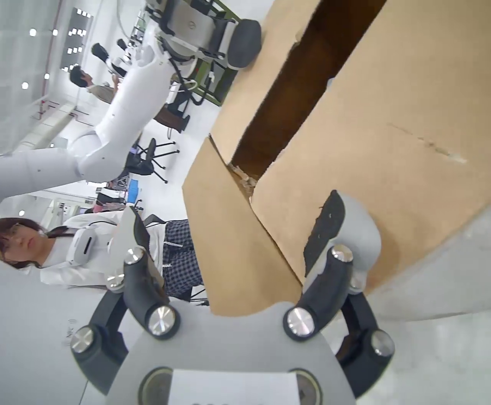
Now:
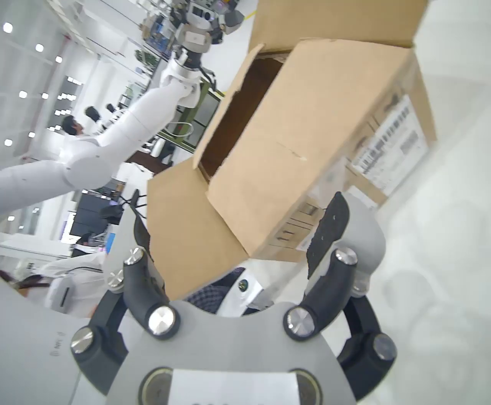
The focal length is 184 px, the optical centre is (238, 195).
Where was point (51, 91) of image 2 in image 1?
[61, 26]
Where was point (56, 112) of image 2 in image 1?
[69, 51]
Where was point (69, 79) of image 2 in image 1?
[78, 11]
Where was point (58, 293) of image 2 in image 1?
[81, 247]
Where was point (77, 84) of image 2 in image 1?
[87, 16]
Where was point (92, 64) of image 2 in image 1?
out of view
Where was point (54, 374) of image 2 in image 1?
[68, 361]
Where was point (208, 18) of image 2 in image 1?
out of view
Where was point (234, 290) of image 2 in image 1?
hidden
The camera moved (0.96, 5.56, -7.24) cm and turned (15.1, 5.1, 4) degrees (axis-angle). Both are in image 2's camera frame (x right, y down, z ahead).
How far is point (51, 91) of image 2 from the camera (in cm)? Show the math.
Match in image 1: (61, 26)
Lens distortion: too large to triangulate
Estimated depth ≈ 465.3 cm
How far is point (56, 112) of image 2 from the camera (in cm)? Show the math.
Match in image 1: (69, 51)
Lens distortion: too large to triangulate
Estimated depth ≈ 479.9 cm
